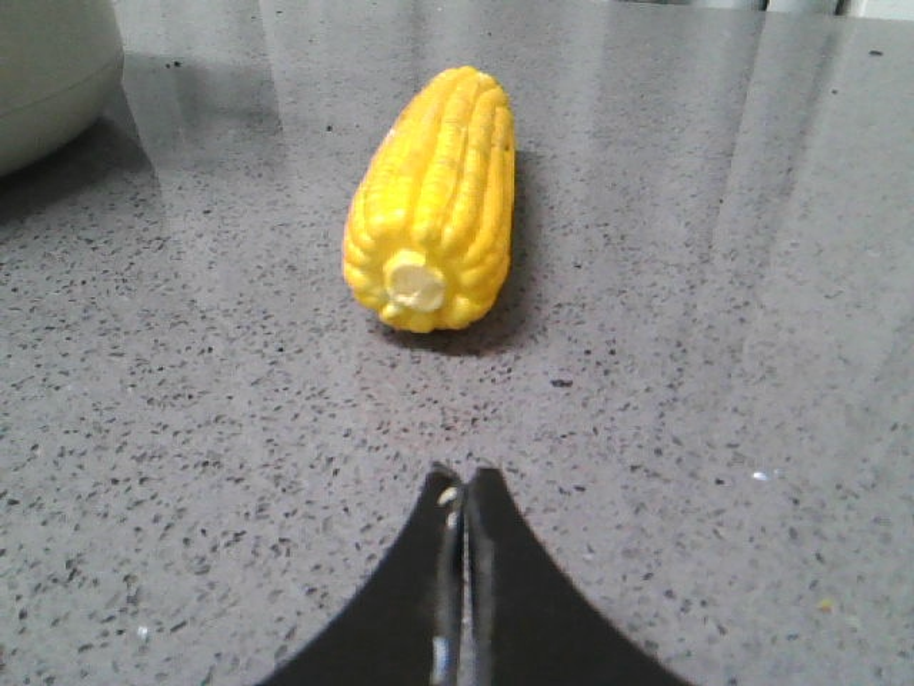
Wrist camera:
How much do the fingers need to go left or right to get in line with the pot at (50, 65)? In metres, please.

0.16m left

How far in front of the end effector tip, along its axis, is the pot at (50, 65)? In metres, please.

0.20m

